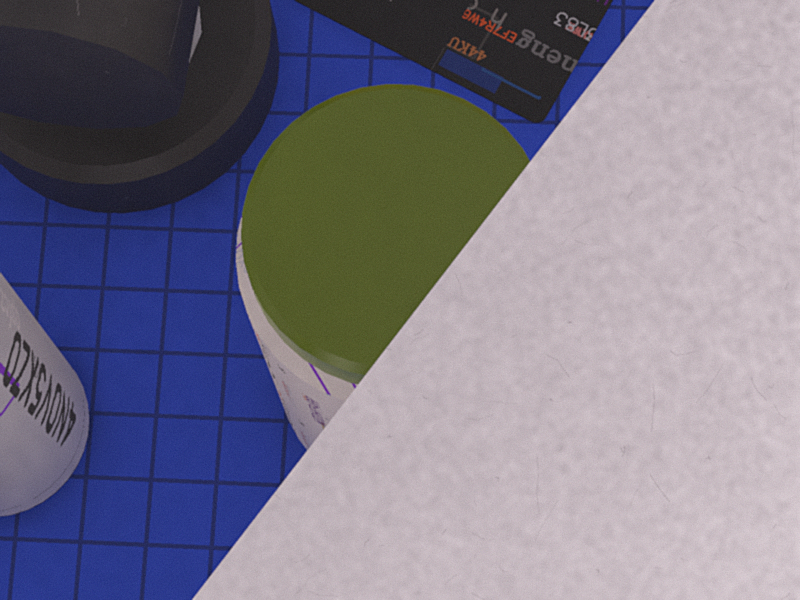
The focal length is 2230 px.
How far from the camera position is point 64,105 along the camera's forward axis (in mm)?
582

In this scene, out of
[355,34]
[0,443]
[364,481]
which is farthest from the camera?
[355,34]

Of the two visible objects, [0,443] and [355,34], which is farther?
[355,34]

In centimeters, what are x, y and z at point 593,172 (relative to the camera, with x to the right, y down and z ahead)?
(2.7, -1.8, 30.7)

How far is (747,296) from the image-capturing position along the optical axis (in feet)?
0.990

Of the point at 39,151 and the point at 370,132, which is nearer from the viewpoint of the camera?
the point at 370,132

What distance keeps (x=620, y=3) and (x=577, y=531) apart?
0.388m

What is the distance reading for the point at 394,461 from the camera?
29.8 centimetres

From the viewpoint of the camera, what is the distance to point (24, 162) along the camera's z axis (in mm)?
621

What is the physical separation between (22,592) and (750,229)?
0.363m

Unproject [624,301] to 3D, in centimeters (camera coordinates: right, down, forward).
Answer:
(3.0, 0.0, 30.2)

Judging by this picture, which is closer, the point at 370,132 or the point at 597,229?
the point at 597,229

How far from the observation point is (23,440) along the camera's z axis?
568 millimetres

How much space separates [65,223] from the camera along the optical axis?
0.649m

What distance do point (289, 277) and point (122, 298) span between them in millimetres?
158

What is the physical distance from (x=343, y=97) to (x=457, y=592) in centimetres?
23.0

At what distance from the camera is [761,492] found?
11.60 inches

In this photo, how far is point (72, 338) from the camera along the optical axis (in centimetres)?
64.0

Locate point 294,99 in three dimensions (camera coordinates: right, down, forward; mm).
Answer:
(-31, -59, 657)

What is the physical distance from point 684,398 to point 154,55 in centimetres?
27.7

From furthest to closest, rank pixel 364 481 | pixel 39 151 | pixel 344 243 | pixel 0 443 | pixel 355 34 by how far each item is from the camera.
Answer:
pixel 355 34, pixel 39 151, pixel 0 443, pixel 344 243, pixel 364 481

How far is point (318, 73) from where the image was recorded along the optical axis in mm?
659

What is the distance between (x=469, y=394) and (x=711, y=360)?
0.108ft
